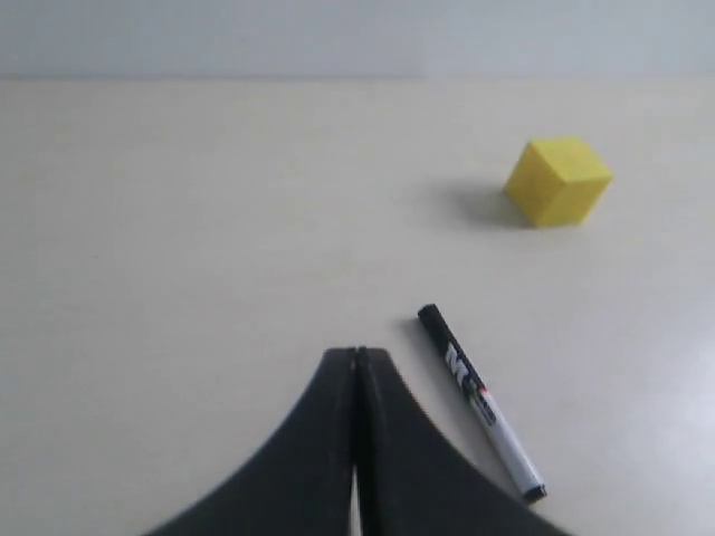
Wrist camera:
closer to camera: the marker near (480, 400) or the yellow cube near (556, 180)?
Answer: The marker
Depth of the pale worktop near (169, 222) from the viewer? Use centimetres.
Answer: 44.4 cm
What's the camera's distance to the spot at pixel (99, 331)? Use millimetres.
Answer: 366 mm
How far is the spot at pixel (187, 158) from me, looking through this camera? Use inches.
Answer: 19.9 in
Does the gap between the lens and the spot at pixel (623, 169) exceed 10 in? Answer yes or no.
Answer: Yes
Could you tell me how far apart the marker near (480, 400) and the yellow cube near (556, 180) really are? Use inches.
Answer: 8.8 in
